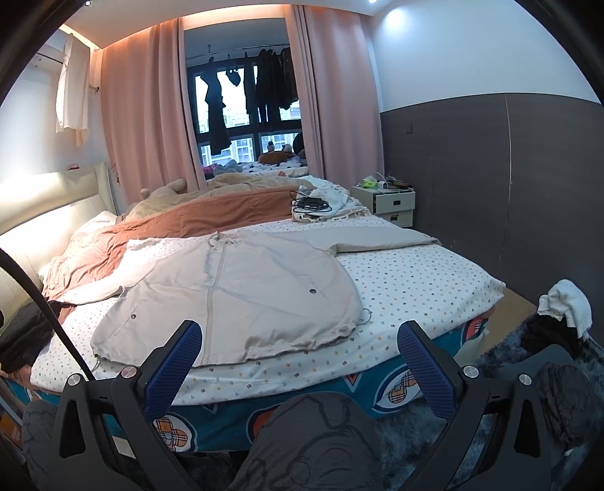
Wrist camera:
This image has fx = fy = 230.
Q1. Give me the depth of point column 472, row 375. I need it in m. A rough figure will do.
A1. 0.06 m

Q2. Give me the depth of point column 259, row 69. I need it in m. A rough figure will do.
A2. 1.90 m

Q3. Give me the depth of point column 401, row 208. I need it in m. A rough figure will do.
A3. 1.70 m

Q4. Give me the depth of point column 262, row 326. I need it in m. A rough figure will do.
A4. 0.37 m

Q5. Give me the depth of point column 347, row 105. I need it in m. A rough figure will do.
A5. 1.66 m

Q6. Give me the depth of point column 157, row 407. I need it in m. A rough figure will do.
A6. 0.06 m

